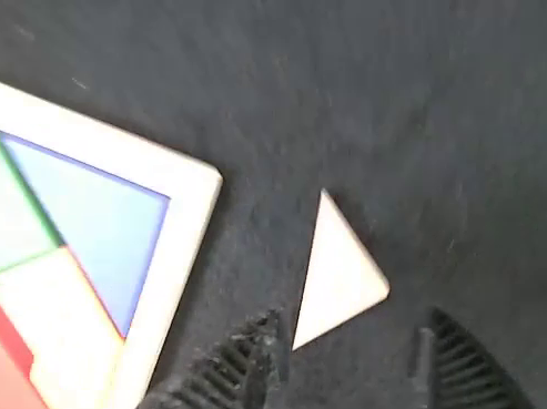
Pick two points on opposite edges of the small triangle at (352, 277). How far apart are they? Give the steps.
Actual span ≈ 2.6 cm
Edges: (307, 270), (388, 284)
Span in pixels = √((388 - 307)² + (284 - 270)²) = 82 px
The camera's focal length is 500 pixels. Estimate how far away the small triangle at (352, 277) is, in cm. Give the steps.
Distance = focal length × actual span / span in pixels = 500 × 2.6 / 82 = 15.9 cm
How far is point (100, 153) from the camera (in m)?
0.142
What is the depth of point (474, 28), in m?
0.135
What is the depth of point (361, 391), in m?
0.172
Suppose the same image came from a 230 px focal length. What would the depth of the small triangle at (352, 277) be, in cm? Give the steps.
Distance = focal length × actual span / span in pixels = 230 × 2.6 / 82 = 7.3 cm
